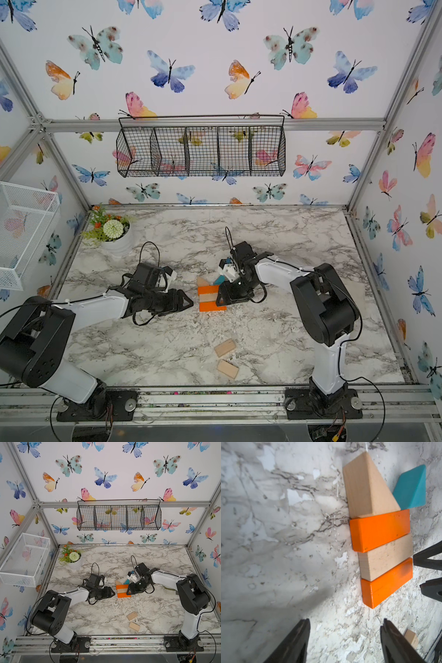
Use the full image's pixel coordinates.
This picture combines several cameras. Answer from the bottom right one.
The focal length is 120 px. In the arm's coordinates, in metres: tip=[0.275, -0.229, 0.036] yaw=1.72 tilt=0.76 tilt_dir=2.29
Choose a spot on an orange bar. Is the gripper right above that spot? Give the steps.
Orange bar: pixel (379, 529)
Where the gripper would land: (328, 611)
Gap right in the picture ≈ 0.045 m
Gap up in the picture ≈ 0.070 m
Picture right, in the arm's axes = (cos(yaw), sin(yaw)) = (cos(1.72), sin(1.72)) = (-0.149, 0.989)
Picture up, in the arm's axes = (-sin(yaw), cos(yaw)) = (-0.989, -0.149)
Move = gap right * picture right + gap up * picture up = 0.045 * (-0.149, 0.989) + 0.070 * (-0.989, -0.149) = (-0.076, 0.034) m
New position = tip + move = (0.275, -0.229) + (-0.076, 0.034) = (0.199, -0.195) m
Distance to move = sqrt((-0.076)^2 + 0.034^2) = 0.083 m
Lined up (within 0.02 m)? 0.083 >= 0.02, so no
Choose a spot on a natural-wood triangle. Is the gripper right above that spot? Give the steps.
Natural-wood triangle: pixel (366, 485)
Where the gripper would land: (328, 611)
Gap right in the picture ≈ 0.019 m
Gap up in the picture ≈ 0.099 m
Picture right, in the arm's axes = (cos(yaw), sin(yaw)) = (cos(1.72), sin(1.72)) = (-0.149, 0.989)
Picture up, in the arm's axes = (-sin(yaw), cos(yaw)) = (-0.989, -0.149)
Move = gap right * picture right + gap up * picture up = 0.019 * (-0.149, 0.989) + 0.099 * (-0.989, -0.149) = (-0.101, 0.004) m
New position = tip + move = (0.275, -0.229) + (-0.101, 0.004) = (0.174, -0.225) m
Distance to move = sqrt((-0.101)^2 + 0.004^2) = 0.101 m
Lined up (within 0.02 m)? 0.101 >= 0.02, so no
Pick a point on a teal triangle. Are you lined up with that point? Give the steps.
Teal triangle: pixel (411, 487)
Where the gripper would land: (328, 611)
Gap right in the picture ≈ 0.090 m
Gap up in the picture ≈ 0.115 m
Picture right, in the arm's axes = (cos(yaw), sin(yaw)) = (cos(1.72), sin(1.72)) = (-0.149, 0.989)
Picture up, in the arm's axes = (-sin(yaw), cos(yaw)) = (-0.989, -0.149)
Move = gap right * picture right + gap up * picture up = 0.090 * (-0.149, 0.989) + 0.115 * (-0.989, -0.149) = (-0.127, 0.072) m
New position = tip + move = (0.275, -0.229) + (-0.127, 0.072) = (0.148, -0.157) m
Distance to move = sqrt((-0.127)^2 + 0.072^2) = 0.146 m
Lined up (within 0.02 m)? 0.146 >= 0.02, so no
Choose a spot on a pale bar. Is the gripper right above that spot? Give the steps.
Pale bar: pixel (386, 558)
Where the gripper would land: (328, 611)
Gap right in the picture ≈ 0.061 m
Gap up in the picture ≈ 0.042 m
Picture right, in the arm's axes = (cos(yaw), sin(yaw)) = (cos(1.72), sin(1.72)) = (-0.149, 0.989)
Picture up, in the arm's axes = (-sin(yaw), cos(yaw)) = (-0.989, -0.149)
Move = gap right * picture right + gap up * picture up = 0.061 * (-0.149, 0.989) + 0.042 * (-0.989, -0.149) = (-0.051, 0.054) m
New position = tip + move = (0.275, -0.229) + (-0.051, 0.054) = (0.224, -0.175) m
Distance to move = sqrt((-0.051)^2 + 0.054^2) = 0.074 m
Lined up (within 0.02 m)? 0.074 >= 0.02, so no
